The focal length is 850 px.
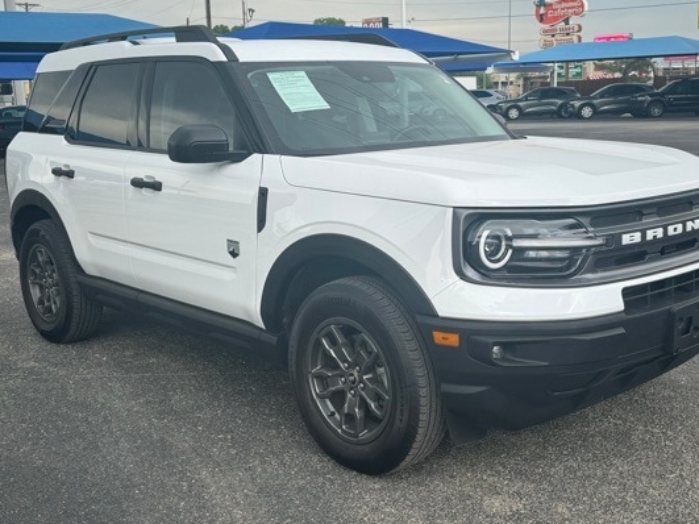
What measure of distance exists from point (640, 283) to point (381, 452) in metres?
1.25

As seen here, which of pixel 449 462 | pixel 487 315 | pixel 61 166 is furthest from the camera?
pixel 61 166

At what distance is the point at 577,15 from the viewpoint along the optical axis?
79.1 meters

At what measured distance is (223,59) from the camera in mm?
4293

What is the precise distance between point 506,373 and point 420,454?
1.94 feet

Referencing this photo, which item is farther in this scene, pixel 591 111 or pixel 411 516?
pixel 591 111

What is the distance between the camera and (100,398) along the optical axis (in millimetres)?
4776

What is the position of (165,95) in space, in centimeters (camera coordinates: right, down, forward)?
(-101, -91, 469)

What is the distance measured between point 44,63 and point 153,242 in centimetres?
211

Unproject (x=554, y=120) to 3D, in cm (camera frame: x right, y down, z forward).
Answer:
(992, -683, 4092)

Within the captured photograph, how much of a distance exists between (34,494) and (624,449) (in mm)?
2583

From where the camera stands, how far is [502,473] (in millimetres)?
3664

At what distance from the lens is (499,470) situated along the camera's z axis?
12.1ft

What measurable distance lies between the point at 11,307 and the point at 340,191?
441 centimetres

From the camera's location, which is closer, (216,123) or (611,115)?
(216,123)

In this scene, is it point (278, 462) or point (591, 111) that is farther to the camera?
point (591, 111)

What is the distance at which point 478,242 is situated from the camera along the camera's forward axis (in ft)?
10.4

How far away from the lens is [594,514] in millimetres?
3281

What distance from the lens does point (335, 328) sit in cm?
366

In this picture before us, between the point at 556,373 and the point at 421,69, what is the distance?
2.53 m

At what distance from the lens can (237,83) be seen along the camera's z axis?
13.7 ft

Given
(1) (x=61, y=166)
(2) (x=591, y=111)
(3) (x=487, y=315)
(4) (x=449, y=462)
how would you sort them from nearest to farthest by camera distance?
(3) (x=487, y=315) < (4) (x=449, y=462) < (1) (x=61, y=166) < (2) (x=591, y=111)

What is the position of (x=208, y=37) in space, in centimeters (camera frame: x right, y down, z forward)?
(-74, -118, 450)
